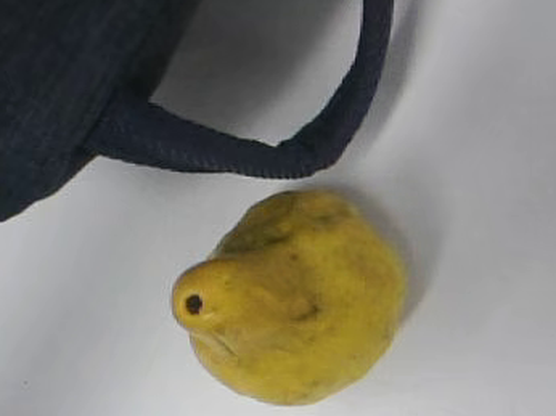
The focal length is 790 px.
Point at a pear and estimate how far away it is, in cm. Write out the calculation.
Position in the image: (288, 314)
Edges: (219, 379), (371, 226)
Size in pixels = √((371 - 219)² + (379 - 226)²) = 216 px
True size ≈ 6.9 cm
Distance from the camera = focal length · true size / size in pixels = 790 · 6.9 / 216 = 25.2 cm
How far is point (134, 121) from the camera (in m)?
0.188
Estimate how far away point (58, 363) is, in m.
0.336
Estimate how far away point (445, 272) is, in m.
0.297
